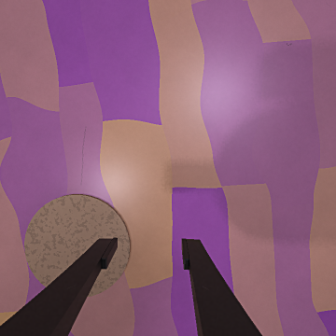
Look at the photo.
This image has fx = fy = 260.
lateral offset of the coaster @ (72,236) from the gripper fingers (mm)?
I'd say 79 millimetres left.
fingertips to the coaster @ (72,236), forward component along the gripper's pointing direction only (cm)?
That'd be 10.2 centimetres.
